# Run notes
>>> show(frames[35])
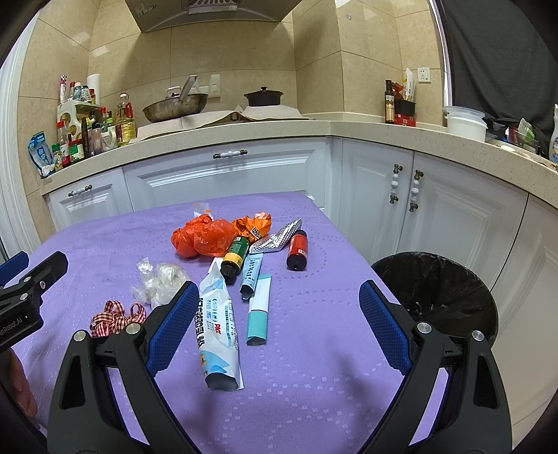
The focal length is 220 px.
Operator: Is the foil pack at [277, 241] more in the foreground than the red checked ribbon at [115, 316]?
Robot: No.
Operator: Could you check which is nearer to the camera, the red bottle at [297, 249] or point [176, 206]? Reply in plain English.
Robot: Should be the red bottle at [297, 249].
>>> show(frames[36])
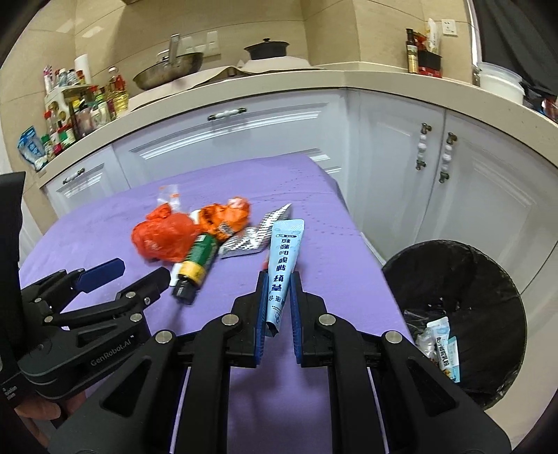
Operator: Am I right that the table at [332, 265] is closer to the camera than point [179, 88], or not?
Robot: Yes.
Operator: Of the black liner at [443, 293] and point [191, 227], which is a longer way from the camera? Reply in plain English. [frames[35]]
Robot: The black liner at [443, 293] lies farther out.
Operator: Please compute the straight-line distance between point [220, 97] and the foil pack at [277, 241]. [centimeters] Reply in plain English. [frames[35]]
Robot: The distance is about 113.5 centimetres.
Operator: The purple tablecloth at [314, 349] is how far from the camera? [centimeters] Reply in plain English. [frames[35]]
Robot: Depth: 15.5 centimetres.
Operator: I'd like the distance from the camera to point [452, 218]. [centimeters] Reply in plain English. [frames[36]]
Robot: Roughly 38.5 centimetres from the viewpoint.
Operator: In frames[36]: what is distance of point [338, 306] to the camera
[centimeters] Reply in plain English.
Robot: Point [338, 306] sits about 15.3 centimetres away.
